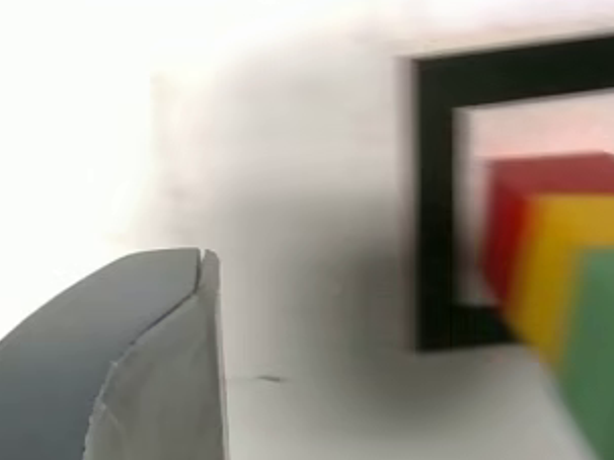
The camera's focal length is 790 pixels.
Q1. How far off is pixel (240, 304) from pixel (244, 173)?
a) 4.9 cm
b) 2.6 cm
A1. a

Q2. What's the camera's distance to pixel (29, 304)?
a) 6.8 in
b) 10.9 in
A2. b

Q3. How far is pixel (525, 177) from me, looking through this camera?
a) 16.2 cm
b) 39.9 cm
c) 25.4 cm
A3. c

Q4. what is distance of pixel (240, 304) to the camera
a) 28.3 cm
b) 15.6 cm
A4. a

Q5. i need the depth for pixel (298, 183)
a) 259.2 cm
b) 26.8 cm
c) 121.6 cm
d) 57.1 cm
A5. b

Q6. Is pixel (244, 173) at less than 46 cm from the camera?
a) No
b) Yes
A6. b

